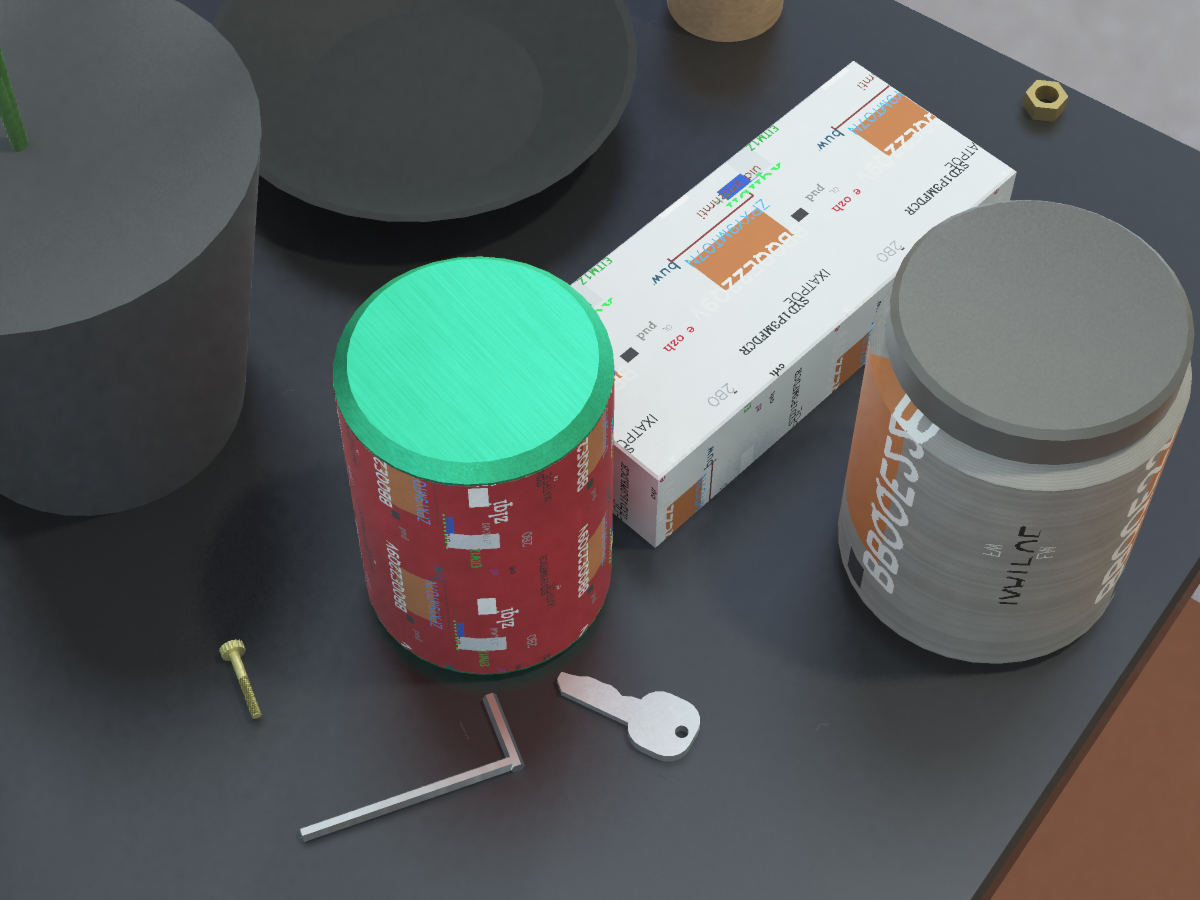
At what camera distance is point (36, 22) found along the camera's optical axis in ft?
2.079

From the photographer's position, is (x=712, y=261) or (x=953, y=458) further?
(x=712, y=261)

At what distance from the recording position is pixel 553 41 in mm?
781

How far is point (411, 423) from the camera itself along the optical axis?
0.567 m

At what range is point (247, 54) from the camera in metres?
0.766

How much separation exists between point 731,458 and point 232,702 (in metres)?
0.166

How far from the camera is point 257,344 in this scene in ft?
2.355

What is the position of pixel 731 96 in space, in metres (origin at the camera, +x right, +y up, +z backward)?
(0.046, 0.124, -0.779)

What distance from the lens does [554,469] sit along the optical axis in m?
0.568

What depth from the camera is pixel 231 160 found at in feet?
1.984

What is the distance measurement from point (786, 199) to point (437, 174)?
126 millimetres

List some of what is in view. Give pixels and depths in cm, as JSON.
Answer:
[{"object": "nut", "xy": [1046, 93], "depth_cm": 77.6}, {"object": "key", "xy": [640, 715], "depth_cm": 63.9}]

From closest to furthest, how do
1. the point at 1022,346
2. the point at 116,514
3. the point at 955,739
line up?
the point at 1022,346 < the point at 955,739 < the point at 116,514

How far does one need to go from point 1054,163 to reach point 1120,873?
2.479 ft

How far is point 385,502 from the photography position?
584 mm

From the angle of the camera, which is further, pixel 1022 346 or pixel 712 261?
pixel 712 261

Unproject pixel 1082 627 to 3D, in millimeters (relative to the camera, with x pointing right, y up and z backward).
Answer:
(141, -52, -647)

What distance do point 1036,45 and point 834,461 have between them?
2.011 feet
